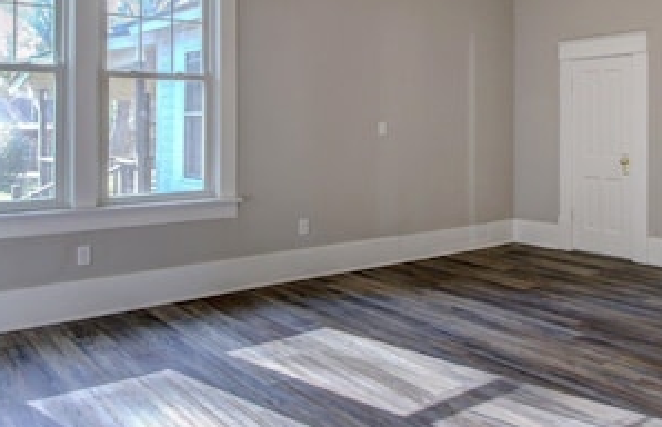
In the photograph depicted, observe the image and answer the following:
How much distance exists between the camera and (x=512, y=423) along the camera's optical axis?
9.75 ft

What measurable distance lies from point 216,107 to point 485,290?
2.38m

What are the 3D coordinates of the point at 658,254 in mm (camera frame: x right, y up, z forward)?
(2806, -347, 5708)

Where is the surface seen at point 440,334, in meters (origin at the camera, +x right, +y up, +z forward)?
(0.67, -0.70, 4.15)

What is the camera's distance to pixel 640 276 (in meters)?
5.39

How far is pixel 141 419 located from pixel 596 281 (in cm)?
360

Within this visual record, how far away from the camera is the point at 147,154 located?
4838 mm

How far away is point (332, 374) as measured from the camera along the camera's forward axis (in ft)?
11.7

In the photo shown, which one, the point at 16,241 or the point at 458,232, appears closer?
the point at 16,241

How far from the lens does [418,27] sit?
599 cm

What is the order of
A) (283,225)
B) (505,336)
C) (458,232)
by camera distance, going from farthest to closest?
(458,232), (283,225), (505,336)

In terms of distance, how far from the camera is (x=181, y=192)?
4.99 metres

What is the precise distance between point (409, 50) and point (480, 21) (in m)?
0.97

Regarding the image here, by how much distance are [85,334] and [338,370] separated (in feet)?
5.30

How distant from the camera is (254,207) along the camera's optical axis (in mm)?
5249

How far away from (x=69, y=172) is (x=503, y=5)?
4341 mm

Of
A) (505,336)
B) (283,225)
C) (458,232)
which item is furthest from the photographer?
(458,232)

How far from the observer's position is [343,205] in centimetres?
572

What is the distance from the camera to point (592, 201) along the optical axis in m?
6.24

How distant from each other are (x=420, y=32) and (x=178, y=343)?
136 inches

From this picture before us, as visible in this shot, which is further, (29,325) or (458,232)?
(458,232)

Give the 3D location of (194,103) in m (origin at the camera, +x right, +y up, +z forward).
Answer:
(-0.96, 0.80, 4.97)

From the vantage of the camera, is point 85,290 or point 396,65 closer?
point 85,290
